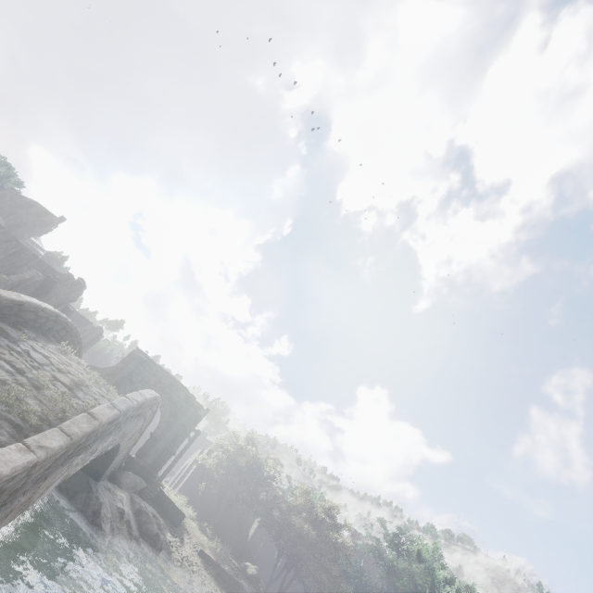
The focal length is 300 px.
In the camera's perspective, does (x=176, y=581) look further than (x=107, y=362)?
No

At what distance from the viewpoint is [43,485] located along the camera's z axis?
4988 mm

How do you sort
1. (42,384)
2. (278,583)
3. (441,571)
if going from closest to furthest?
(42,384) < (441,571) < (278,583)

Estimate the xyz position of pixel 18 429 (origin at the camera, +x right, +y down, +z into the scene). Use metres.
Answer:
(-4.53, 2.17, 4.84)

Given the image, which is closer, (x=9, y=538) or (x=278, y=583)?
(x=9, y=538)

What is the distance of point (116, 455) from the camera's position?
10438mm

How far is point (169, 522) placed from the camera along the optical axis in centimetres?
1898

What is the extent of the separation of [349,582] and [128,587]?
2764 cm

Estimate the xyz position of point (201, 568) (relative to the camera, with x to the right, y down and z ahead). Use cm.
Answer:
(-567, 1624, 1770)

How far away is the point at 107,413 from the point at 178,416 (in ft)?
60.7

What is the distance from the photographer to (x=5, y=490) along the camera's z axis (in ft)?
12.5

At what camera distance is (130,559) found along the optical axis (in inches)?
494

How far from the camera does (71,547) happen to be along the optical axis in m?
9.83

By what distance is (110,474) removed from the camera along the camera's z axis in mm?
14125

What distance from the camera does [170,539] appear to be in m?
17.0

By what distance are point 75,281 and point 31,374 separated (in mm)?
27144

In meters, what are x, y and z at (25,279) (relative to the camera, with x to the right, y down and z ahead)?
(-21.01, -1.33, 22.98)

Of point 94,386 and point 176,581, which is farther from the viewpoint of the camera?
point 176,581

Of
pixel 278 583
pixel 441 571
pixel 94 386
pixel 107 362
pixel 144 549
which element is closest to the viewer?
pixel 94 386

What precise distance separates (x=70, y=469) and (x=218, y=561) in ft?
68.3

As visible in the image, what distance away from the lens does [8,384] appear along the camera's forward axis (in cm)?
542

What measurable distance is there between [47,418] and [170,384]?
18.9m

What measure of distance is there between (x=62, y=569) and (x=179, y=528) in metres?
12.0
